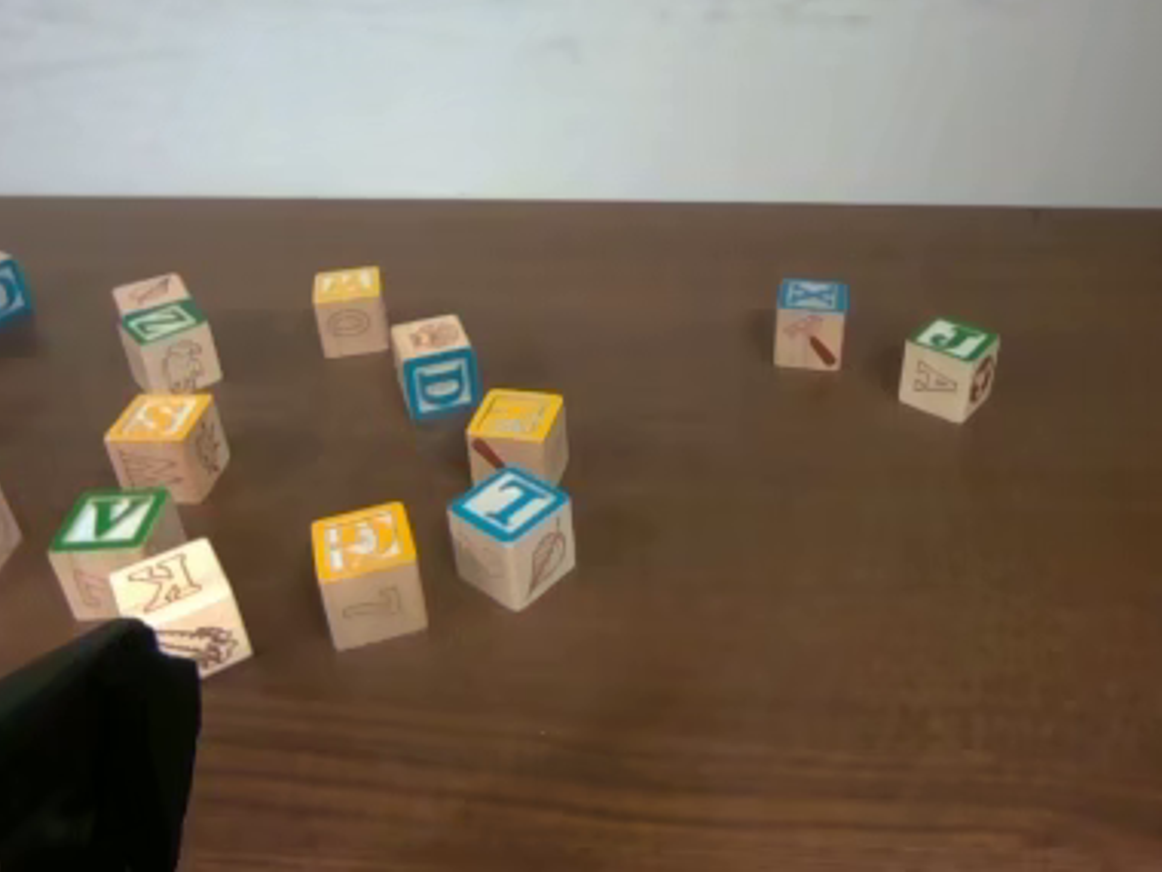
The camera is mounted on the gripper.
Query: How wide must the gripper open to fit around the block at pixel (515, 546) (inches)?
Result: Roughly 1.8 in.
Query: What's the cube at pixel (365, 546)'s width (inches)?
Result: Roughly 1.2 in.
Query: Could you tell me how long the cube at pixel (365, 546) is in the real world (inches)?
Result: Roughly 1.7 in.
